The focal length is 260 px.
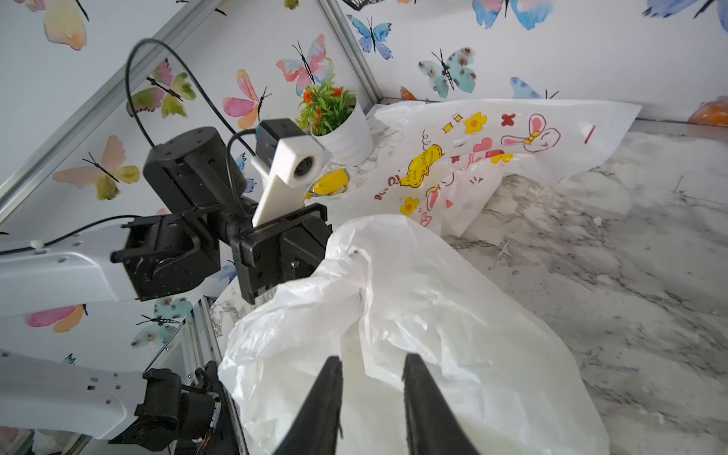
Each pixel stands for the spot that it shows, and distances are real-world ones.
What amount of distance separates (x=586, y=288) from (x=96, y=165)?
82.6 cm

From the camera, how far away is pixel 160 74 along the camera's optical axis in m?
0.505

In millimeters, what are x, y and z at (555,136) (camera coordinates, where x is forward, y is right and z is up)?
(362, 270, 119)

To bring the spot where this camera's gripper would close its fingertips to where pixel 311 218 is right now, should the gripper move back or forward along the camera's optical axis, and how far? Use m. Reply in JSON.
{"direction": "forward", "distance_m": 0.143}

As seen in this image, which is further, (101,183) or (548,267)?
(101,183)

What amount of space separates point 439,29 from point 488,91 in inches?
5.90

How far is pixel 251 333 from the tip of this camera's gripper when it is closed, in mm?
96

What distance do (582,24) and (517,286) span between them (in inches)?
13.48

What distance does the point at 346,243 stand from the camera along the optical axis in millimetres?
165

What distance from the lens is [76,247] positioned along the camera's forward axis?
217 mm

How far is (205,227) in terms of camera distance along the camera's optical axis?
25.7 cm

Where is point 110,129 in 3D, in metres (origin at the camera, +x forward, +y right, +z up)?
(0.490, -0.493, 0.174)

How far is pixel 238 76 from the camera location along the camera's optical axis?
580 millimetres

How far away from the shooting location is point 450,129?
461mm

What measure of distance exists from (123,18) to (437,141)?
59.9 cm

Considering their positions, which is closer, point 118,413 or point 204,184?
point 204,184

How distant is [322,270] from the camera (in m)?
0.160

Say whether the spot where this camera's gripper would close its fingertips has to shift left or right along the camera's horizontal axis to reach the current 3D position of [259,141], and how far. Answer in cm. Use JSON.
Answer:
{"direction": "left", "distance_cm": 8.6}

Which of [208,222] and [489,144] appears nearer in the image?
[208,222]

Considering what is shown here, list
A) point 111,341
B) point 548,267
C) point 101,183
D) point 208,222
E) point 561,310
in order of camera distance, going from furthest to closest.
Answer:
point 111,341 → point 101,183 → point 548,267 → point 561,310 → point 208,222

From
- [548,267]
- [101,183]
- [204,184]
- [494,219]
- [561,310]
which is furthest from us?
[101,183]

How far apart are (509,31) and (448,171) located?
24.3 centimetres

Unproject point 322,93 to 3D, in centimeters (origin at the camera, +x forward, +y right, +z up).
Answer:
(51.9, -8.7, 25.2)

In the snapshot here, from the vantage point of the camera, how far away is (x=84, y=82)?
1.480ft

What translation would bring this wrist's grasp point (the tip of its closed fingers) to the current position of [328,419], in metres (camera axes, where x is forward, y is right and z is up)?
(-0.023, -0.011, 0.000)

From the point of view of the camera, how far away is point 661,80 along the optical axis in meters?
0.333

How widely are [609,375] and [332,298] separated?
29.7cm
